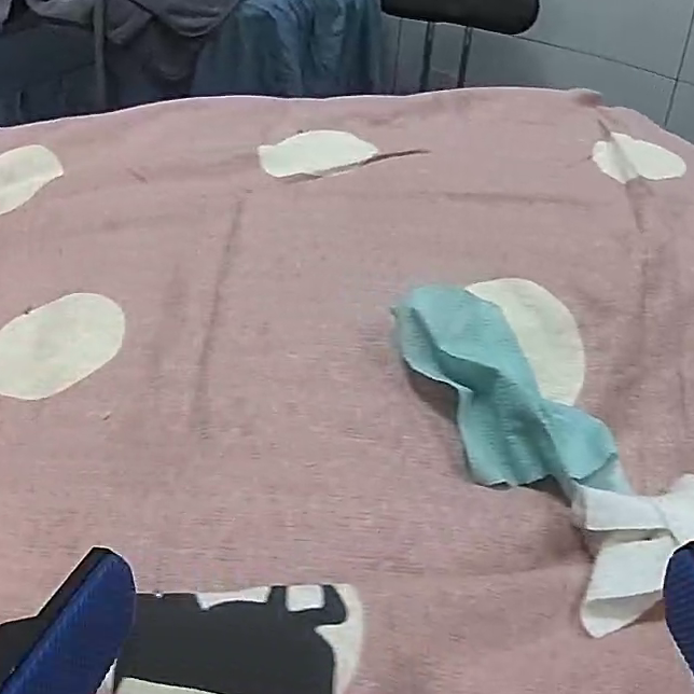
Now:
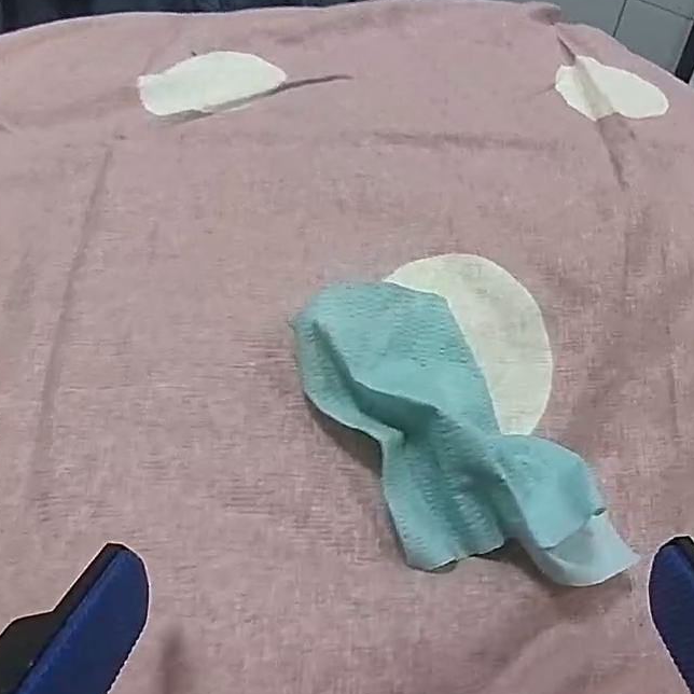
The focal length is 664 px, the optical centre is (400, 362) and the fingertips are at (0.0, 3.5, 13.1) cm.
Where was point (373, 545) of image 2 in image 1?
[447, 466]
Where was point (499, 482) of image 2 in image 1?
[541, 426]
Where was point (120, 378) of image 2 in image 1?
[260, 351]
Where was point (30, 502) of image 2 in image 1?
[192, 427]
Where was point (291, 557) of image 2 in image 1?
[387, 464]
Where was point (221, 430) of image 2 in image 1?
[337, 384]
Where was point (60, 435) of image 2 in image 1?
[215, 385]
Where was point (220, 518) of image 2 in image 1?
[336, 439]
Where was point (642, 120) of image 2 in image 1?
[661, 181]
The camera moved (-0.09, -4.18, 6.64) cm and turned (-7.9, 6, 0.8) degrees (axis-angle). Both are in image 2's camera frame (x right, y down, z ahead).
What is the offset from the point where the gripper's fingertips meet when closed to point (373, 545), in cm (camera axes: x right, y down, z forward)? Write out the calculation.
In image 1: (447, 466)
Lens distortion: small
Corrected for the turn = (447, 466) rotated by (7.9, -6, -0.8) degrees = (378, 373)
Disparity in y = 373 − 545 = -172 px
Pixels from centre = 373 − 362 = 11 px
Depth = (focal length × move down − pixels from centre × move ahead) ÷ disparity = (664 × (-4.18) − 11 × 6.64) ÷ (-172) = (-2775.52 − 73.04) ÷ (-172) = -2848.56 ÷ (-172) = 16.6 cm
Right of the camera = (x − centre x) × depth ÷ focal length = (373 − 400) × 16.6 ÷ 664 = -0.7 cm
Down from the camera = (y − centre y) × depth ÷ focal length = (545 − 362) × 16.6 ÷ 664 = 4.6 cm
Offset = (right, down, depth) − fingertips = (-0.7, 4.6, 16.6) − (0.0, 3.5, 13.1) = (-0.7, 1.1, 3.5) cm
Would the fingertips close on that exact spot? no
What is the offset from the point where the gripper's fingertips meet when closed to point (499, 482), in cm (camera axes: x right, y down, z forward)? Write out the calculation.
In image 1: (541, 426)
Lens distortion: small
Corrected for the turn = (541, 426) rotated by (7.9, -6, -0.8) degrees = (469, 332)
Disparity in y = 332 − 482 = -150 px
Pixels from centre = 332 − 362 = -30 px
Depth = (focal length × move down − pixels from centre × move ahead) ÷ disparity = (664 × (-4.18) − (-30) × 6.64) ÷ (-150) = (-2775.52 − (-199.2)) ÷ (-150) = -2576.32 ÷ (-150) = 17.2 cm
Right of the camera = (x − centre x) × depth ÷ focal length = (499 − 400) × 17.2 ÷ 664 = 2.6 cm
Down from the camera = (y − centre y) × depth ÷ focal length = (482 − 362) × 17.2 ÷ 664 = 3.1 cm
Offset = (right, down, depth) − fingertips = (2.6, 3.1, 17.2) − (0.0, 3.5, 13.1) = (2.6, -0.4, 4.1) cm
Would the fingertips close on that exact spot? no
